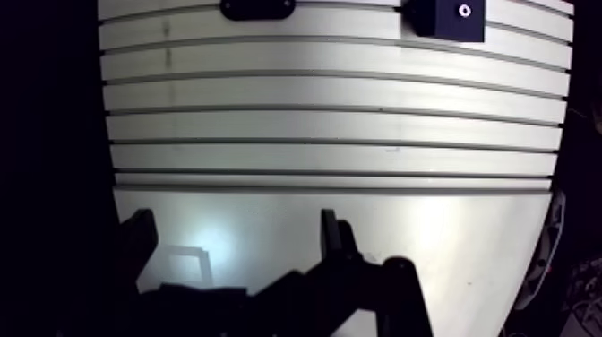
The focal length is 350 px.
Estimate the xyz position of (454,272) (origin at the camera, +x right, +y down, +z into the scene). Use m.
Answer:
(0.296, 0.179, 0.583)

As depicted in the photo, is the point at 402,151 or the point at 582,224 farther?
the point at 582,224

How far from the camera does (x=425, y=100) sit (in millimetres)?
480

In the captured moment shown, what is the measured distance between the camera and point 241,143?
0.511 m

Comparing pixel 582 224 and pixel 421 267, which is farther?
pixel 582 224

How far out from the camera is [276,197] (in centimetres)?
53.2

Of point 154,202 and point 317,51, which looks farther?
point 154,202

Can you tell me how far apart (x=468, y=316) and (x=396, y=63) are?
539mm

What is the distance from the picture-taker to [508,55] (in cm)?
44.6

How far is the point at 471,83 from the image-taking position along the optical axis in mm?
472

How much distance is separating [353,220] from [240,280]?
229 millimetres

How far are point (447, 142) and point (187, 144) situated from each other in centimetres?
40.8

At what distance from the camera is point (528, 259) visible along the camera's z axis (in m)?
0.570

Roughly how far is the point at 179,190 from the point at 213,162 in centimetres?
7.4

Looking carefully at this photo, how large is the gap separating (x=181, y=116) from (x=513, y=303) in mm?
780

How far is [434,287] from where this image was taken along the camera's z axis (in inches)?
23.39

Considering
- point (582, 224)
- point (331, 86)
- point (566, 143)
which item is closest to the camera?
point (331, 86)

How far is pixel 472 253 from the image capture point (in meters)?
0.566

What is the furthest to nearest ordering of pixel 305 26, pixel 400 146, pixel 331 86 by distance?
pixel 400 146
pixel 331 86
pixel 305 26

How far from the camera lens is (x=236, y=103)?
0.488m

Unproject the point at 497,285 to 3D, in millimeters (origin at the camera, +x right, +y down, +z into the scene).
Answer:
(412, 221, 594)

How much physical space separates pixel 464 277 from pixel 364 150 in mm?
330

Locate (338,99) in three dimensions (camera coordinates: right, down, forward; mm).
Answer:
(58, -112, 484)
